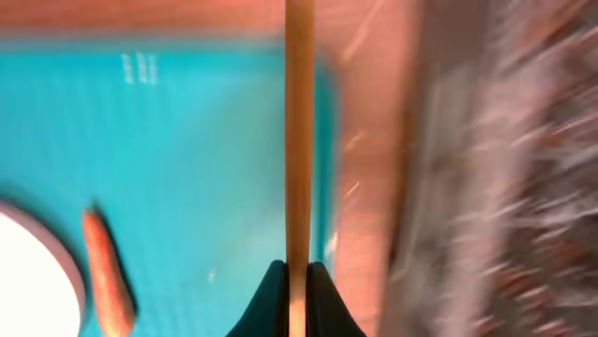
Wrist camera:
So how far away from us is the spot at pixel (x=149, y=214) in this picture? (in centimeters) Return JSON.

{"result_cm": 25.9}

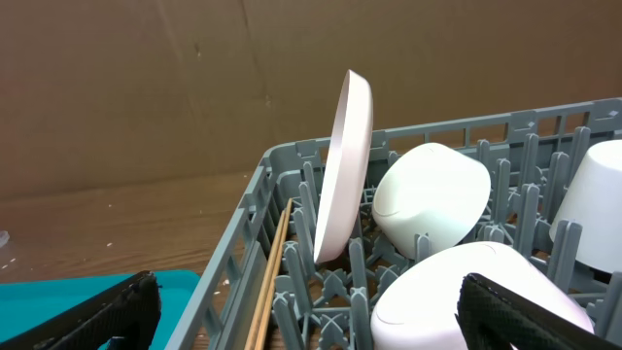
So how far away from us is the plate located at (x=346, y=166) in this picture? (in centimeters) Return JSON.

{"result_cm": 21.9}

